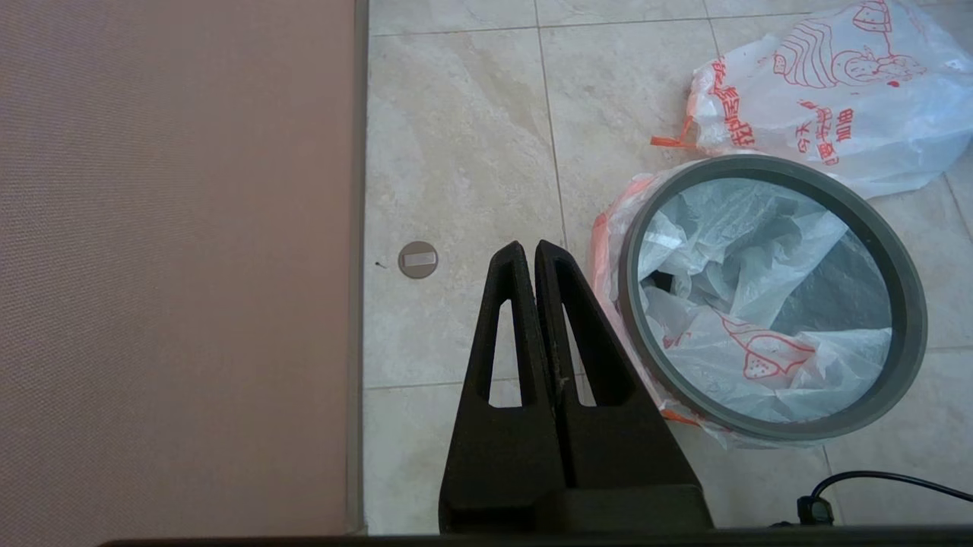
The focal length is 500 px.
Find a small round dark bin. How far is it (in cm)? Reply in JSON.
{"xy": [778, 172], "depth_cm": 44.8}
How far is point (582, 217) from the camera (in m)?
0.756
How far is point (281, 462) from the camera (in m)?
0.488
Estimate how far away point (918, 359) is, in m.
0.402
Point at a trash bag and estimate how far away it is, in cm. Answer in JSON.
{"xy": [839, 96], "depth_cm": 71.4}
